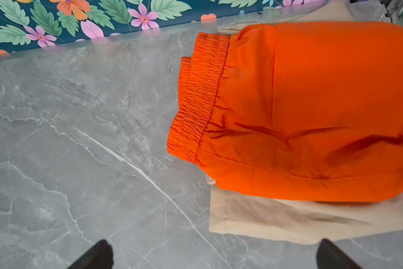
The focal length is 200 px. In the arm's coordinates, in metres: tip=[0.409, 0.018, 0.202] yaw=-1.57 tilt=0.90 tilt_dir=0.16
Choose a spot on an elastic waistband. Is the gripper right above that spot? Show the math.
Elastic waistband: at (200, 98)
Spot straight below the gripper: (236, 236)
Offset right in the image ≈ -0.034 m
Offset up in the image ≈ 0.158 m
Image right, in the arm's axes = (cos(yaw), sin(yaw)) = (cos(-1.57), sin(-1.57)) = (0.001, -1.000)
Image up, in the arm's axes = (-sin(yaw), cos(yaw)) = (1.000, 0.001)
Move = offset right × image right + offset up × image up = -0.034 × (0.001, -1.000) + 0.158 × (1.000, 0.001) = (0.158, 0.034) m
New position = tip + move = (0.409, 0.018) + (0.158, 0.034) = (0.567, 0.052) m
Length of the move = √(0.158² + 0.034²) = 0.162 m
Lined up (within 0.02 m)? 0.162 ≥ 0.02, so no
